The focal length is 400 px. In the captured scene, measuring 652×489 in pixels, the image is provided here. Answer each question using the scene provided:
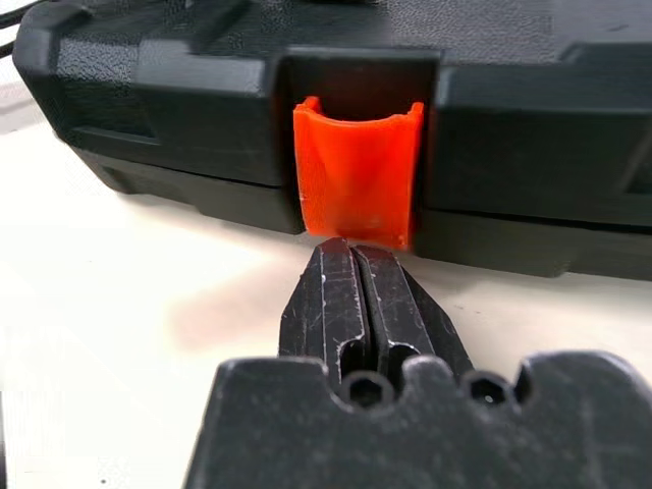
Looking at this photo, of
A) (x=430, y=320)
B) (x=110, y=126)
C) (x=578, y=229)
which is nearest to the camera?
(x=430, y=320)

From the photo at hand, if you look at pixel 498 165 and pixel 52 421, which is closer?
pixel 498 165

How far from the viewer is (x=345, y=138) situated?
3.31 inches

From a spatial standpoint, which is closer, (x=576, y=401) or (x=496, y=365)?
(x=576, y=401)

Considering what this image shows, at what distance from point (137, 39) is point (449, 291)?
106 mm

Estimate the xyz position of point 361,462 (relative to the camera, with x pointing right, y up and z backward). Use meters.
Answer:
(0.004, -0.022, -0.040)

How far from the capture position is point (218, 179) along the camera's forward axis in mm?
117

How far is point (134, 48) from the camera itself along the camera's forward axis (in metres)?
0.103

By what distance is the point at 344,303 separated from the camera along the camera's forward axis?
0.228 ft

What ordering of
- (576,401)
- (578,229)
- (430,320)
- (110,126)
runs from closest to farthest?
(576,401) → (430,320) → (578,229) → (110,126)

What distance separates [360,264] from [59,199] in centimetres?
13.9

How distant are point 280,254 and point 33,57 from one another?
9.2 centimetres

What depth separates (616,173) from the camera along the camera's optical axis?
0.075 m

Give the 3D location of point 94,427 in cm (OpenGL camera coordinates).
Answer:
(-5.9, -4.7, -10.2)

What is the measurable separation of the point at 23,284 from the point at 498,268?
0.152m

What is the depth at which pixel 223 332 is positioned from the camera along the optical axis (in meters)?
0.113

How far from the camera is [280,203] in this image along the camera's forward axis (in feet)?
0.376

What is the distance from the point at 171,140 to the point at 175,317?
51 mm

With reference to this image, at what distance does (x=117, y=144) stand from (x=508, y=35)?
0.111 metres

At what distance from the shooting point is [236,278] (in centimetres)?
12.2

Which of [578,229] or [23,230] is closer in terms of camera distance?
[578,229]

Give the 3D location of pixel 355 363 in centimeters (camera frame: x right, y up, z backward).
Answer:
(0.5, -1.9, -6.4)

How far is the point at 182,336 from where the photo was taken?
115 millimetres
